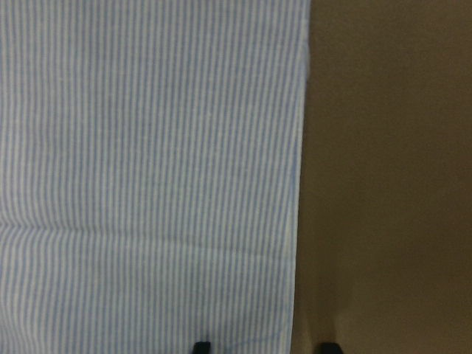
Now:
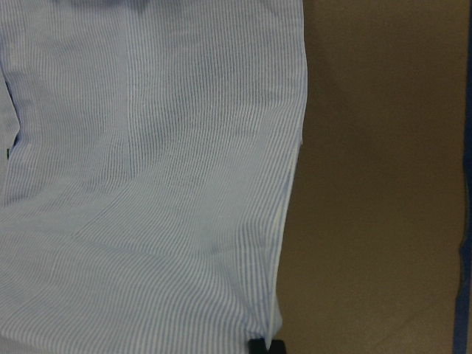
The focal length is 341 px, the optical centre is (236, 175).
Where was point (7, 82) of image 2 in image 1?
out of view
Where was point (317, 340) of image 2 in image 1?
out of view
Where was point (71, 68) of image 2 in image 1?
out of view
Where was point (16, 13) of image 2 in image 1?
out of view
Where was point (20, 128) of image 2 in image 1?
out of view
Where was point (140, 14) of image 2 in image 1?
out of view
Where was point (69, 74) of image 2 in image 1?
out of view
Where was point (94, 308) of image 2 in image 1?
out of view
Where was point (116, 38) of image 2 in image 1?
out of view
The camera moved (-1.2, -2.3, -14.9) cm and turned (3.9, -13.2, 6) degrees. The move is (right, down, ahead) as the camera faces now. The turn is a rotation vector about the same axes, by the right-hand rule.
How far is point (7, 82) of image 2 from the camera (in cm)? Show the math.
Match in image 1: out of view, so can't triangulate
Depth ≈ 31.9 cm
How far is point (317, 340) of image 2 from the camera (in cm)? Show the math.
Match in image 1: out of view, so can't triangulate
Depth ≈ 29.2 cm
